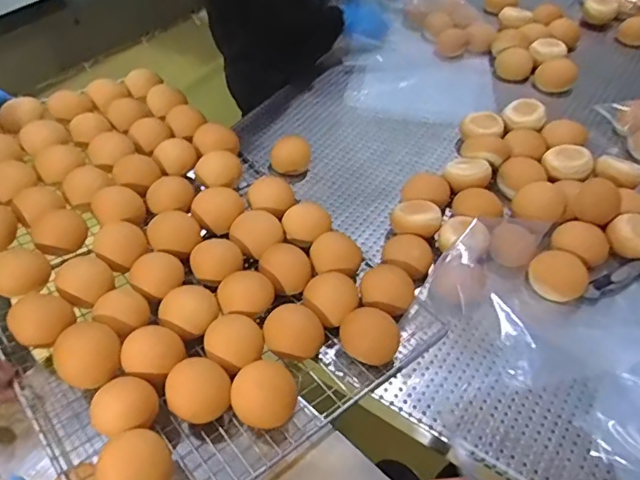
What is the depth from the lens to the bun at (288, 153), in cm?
97.0
